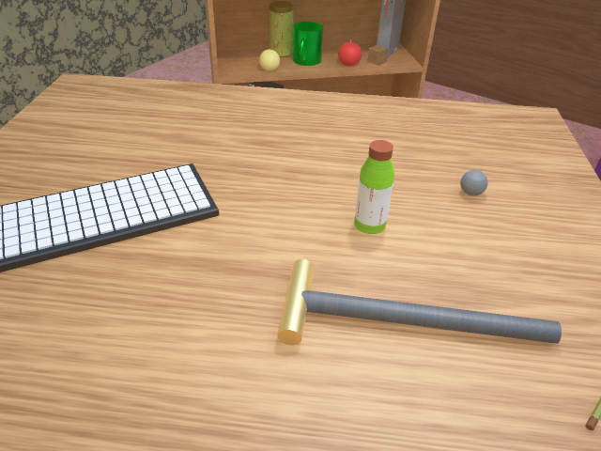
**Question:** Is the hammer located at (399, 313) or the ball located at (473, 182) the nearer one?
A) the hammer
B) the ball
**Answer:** A) the hammer

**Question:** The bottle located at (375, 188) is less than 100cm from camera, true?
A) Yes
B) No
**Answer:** A) Yes

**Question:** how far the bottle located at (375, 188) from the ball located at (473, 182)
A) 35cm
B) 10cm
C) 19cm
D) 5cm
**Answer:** C) 19cm

